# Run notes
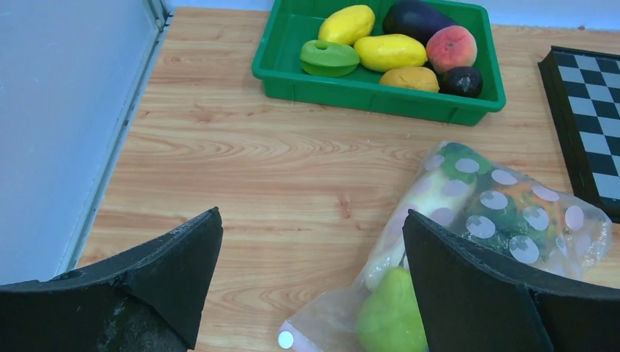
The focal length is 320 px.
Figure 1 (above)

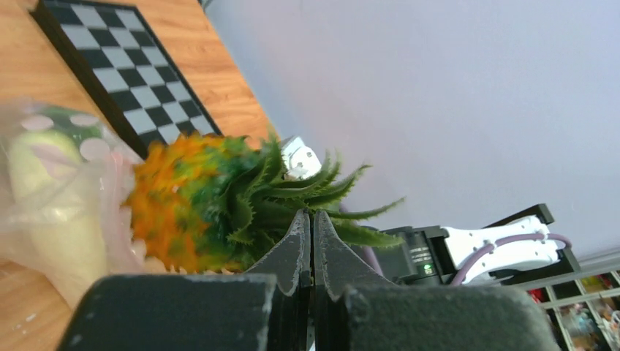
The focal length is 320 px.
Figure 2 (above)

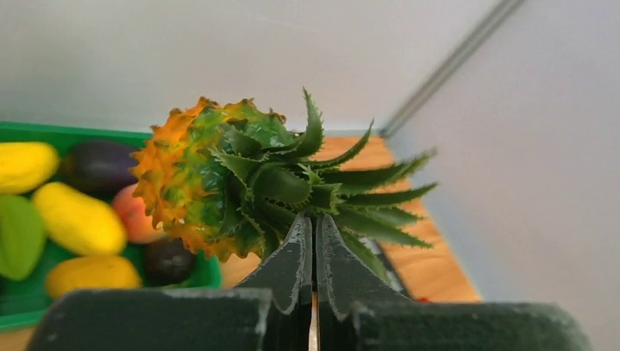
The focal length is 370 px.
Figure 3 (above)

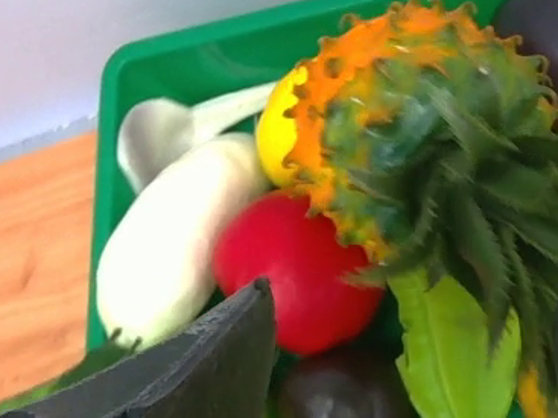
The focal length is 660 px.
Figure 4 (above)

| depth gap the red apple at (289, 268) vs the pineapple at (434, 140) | 7.7 centimeters |
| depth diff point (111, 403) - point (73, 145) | -37.9 centimeters |
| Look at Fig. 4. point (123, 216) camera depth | 32.9 centimeters |
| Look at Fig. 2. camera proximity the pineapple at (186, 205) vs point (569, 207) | The pineapple at (186, 205) |
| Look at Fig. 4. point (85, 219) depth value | 44.3 centimeters |
